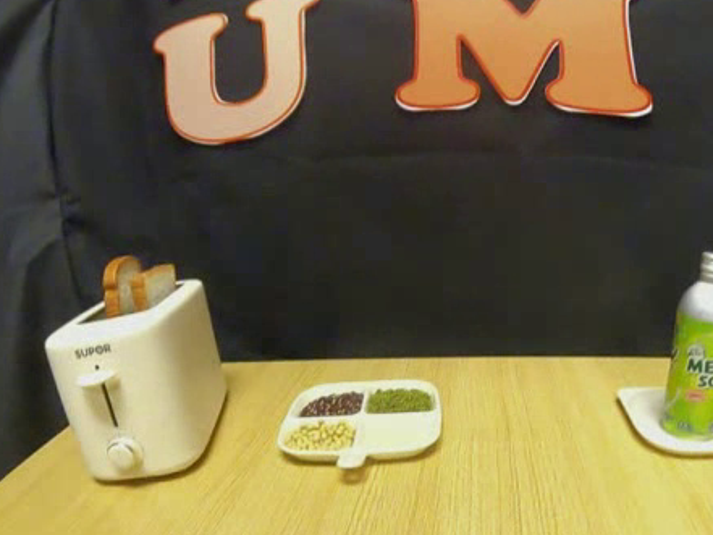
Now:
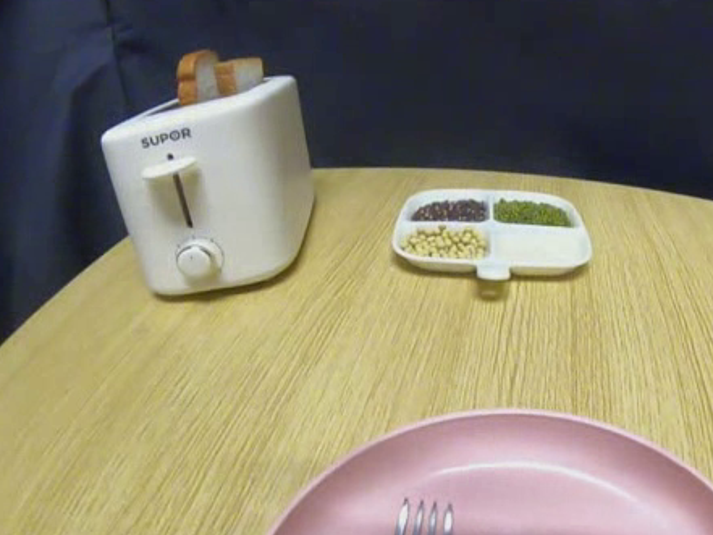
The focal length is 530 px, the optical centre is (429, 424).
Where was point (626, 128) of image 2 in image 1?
[496, 301]
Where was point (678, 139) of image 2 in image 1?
[543, 304]
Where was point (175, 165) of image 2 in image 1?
[101, 376]
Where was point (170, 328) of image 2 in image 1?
[106, 506]
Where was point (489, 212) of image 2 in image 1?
[363, 404]
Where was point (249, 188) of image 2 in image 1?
[161, 395]
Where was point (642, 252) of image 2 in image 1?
[493, 423]
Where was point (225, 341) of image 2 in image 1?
[146, 519]
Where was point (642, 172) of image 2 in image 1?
[516, 340]
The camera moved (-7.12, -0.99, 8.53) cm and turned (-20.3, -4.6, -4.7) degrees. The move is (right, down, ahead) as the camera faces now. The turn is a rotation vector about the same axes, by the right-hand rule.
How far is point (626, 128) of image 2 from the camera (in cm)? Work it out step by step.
Match in image 1: (496, 301)
Lens distortion: too large to triangulate
Depth ≈ 54.5 cm
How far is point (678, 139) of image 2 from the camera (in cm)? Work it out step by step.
Match in image 1: (543, 304)
Lens distortion: too large to triangulate
Depth ≈ 53.2 cm
